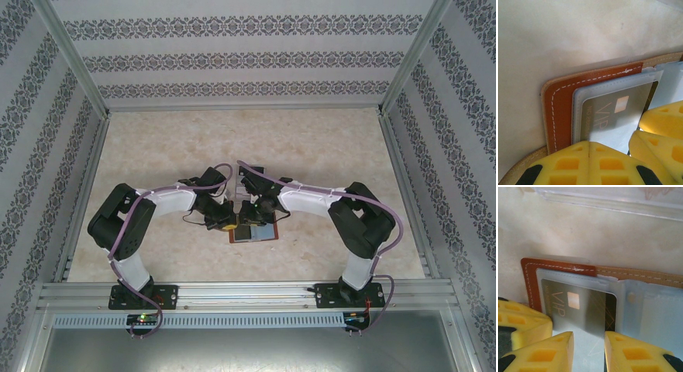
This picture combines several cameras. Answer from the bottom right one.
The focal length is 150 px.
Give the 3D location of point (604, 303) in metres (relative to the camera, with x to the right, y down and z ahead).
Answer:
(0.008, 0.013, 0.086)

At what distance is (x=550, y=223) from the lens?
91 millimetres

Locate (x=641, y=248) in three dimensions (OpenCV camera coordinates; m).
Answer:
(0.025, -0.015, 0.075)

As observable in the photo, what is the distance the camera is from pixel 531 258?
0.104 m

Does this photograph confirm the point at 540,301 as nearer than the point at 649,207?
No

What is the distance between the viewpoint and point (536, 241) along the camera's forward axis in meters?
0.100

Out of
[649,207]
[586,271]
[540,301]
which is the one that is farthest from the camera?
[540,301]

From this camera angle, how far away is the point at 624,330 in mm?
87

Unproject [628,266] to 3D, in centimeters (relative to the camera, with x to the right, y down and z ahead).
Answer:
(2.0, -0.7, 8.1)

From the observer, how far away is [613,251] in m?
0.082

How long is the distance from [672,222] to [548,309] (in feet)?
0.302

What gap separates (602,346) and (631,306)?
0.034 metres

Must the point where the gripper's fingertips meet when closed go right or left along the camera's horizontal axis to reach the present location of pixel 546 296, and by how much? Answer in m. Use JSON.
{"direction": "left", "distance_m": 0.031}

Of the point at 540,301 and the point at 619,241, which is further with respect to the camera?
the point at 540,301

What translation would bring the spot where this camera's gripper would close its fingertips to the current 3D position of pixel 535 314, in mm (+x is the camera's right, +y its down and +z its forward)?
(-39, -11, 14)

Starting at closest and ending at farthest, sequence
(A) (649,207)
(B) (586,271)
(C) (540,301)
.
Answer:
(A) (649,207) < (B) (586,271) < (C) (540,301)

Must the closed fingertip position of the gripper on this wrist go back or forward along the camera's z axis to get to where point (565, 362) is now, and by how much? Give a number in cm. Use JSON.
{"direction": "back", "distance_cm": 2.7}

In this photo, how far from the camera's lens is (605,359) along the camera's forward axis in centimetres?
9.9

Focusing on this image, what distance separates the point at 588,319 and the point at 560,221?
61 millimetres

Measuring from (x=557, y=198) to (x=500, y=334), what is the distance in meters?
0.076

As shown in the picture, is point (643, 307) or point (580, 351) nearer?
point (643, 307)

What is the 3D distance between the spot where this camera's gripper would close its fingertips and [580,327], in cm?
1.1

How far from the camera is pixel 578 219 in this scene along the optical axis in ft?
0.273

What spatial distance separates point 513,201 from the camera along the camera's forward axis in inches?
3.76

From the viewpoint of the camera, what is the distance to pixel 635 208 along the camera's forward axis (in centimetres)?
7.0

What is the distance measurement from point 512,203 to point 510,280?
60 millimetres

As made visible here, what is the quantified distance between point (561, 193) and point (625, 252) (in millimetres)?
46
